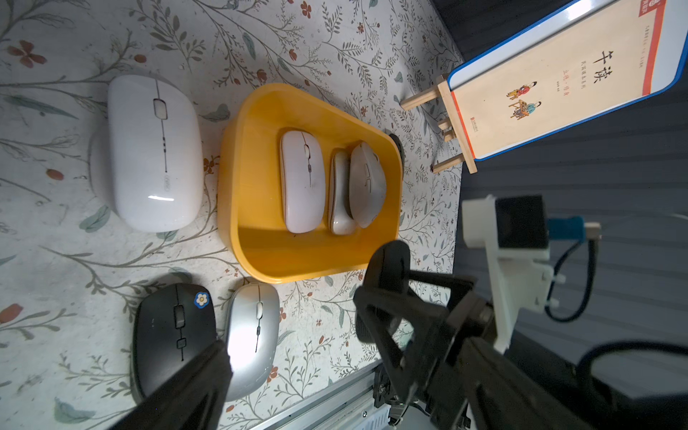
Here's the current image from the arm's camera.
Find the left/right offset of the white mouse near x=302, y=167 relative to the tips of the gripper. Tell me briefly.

4.3 centimetres to the left, approximately.

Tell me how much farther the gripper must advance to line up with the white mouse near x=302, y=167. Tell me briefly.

18.8 centimetres along the approach axis.

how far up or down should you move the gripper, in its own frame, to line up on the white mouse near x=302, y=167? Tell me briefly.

1.4 centimetres up in the tool frame.

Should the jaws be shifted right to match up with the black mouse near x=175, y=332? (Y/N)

N

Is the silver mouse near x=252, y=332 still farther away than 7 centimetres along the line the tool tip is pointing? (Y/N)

Y

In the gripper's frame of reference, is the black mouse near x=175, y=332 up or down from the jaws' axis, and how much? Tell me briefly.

It's 7.5 centimetres down.

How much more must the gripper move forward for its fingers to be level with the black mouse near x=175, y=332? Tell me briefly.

6.8 centimetres along the approach axis.

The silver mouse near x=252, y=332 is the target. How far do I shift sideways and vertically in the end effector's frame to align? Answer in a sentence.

It's 9.0 centimetres to the left and 11.6 centimetres down in the gripper's frame.

